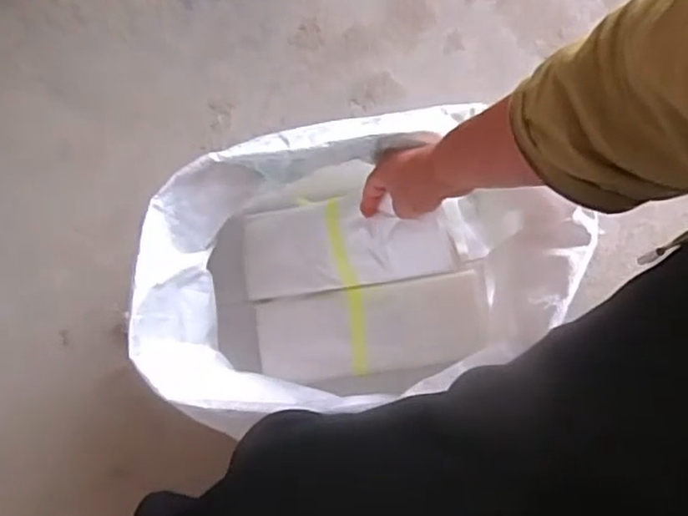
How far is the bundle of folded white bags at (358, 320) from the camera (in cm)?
79.4
